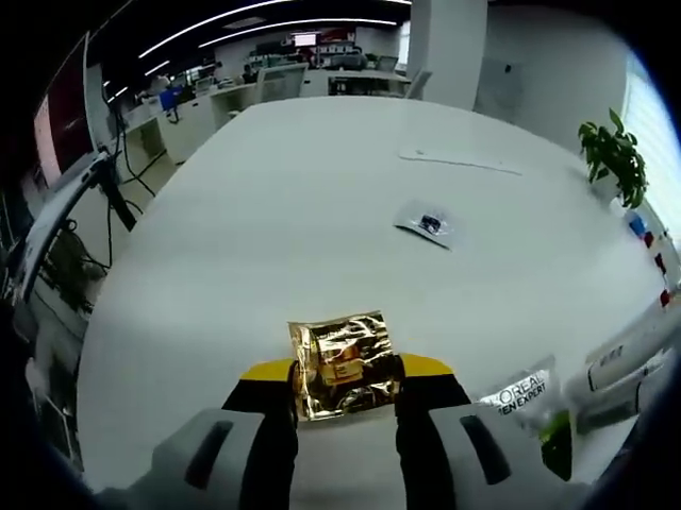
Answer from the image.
Range to point (433, 325)? A rough figure will do. Tell me briefly.
=> In this image, the depth of point (433, 325) is roughly 161mm.
What depth does the camera see point (452, 200) at? A rough figure will do. Tell me briefly.
=> The z-distance from the camera to point (452, 200) is 267mm.
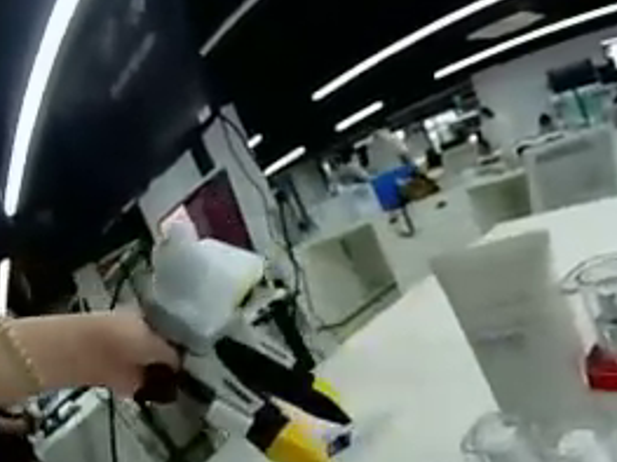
Range to point (383, 263)? A rough figure will do. Tell me briefly.
=> In this image, the depth of point (383, 263) is roughly 3790mm.
What depth does the camera see point (282, 378) at? A rough figure will do. Tell me briefly.
=> The z-distance from the camera to point (282, 378) is 388mm.
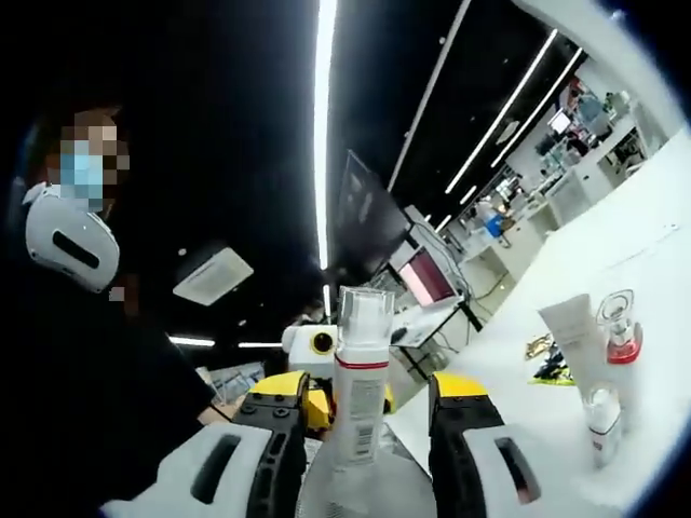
Range to point (246, 340)? A rough figure will do. Tell me briefly.
=> In this image, the depth of point (246, 340) is roughly 4569mm.
What depth does the camera see point (533, 309) at? A rough figure will do. Tell me briefly.
=> The z-distance from the camera to point (533, 309) is 511mm.
